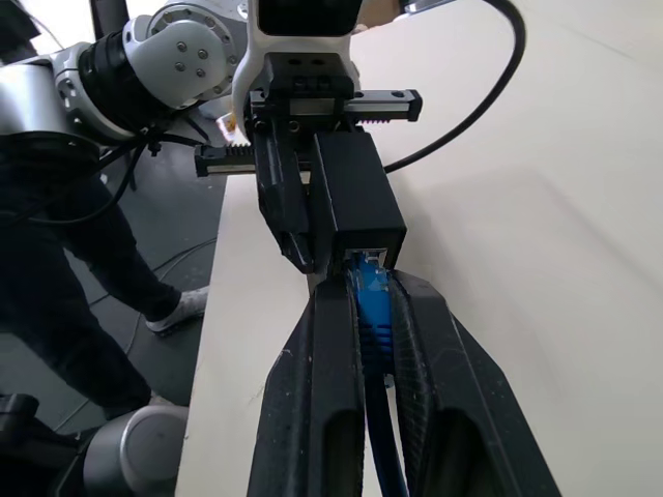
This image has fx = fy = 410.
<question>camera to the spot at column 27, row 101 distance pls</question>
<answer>Estimated at 24.3 cm.</answer>
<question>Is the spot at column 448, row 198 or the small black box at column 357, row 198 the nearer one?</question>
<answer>The nearer one is the small black box at column 357, row 198.</answer>
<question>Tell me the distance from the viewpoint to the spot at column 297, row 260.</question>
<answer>13.4 cm or so.</answer>
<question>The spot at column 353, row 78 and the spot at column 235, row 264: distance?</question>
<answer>Roughly 16.5 cm.</answer>
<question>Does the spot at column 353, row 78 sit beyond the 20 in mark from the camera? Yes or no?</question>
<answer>No.</answer>
